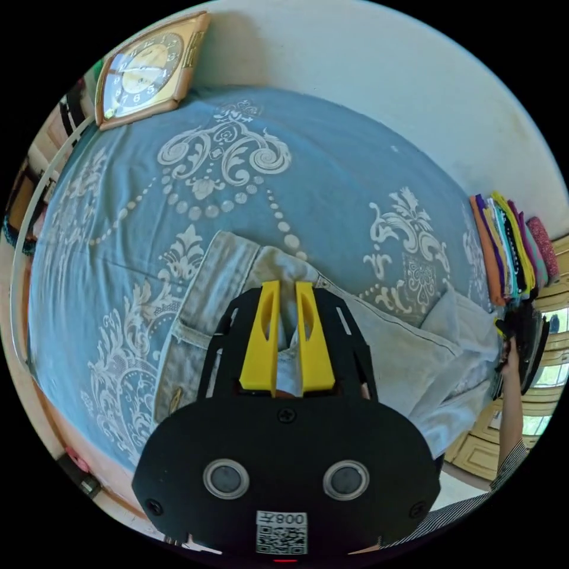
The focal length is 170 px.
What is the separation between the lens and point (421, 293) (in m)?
0.283

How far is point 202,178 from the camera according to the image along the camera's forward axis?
0.226 meters

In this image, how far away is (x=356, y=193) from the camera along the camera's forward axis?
0.902 ft

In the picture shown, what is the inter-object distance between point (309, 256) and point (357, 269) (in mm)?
83

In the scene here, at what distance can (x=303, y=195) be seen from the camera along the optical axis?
0.254 metres

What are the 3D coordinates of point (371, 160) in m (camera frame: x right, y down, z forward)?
(0.204, -0.312, 0.297)

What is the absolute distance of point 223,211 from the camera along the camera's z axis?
0.750 ft

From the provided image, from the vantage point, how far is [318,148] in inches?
10.74

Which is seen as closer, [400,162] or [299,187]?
[299,187]

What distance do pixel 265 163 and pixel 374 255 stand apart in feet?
0.837

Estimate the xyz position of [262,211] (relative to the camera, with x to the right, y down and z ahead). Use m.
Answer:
(-0.038, -0.120, 0.239)

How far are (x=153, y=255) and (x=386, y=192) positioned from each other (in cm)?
46.0

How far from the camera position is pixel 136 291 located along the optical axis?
0.624ft

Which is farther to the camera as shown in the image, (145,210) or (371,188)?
(371,188)

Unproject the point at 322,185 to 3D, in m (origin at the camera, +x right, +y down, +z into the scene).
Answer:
(0.064, -0.188, 0.263)

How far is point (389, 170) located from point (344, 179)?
16.6cm

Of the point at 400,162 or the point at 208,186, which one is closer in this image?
the point at 208,186

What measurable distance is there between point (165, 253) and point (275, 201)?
187 millimetres

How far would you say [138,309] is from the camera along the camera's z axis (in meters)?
0.188

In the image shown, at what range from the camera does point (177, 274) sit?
0.207 m

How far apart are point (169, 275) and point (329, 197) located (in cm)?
28.6
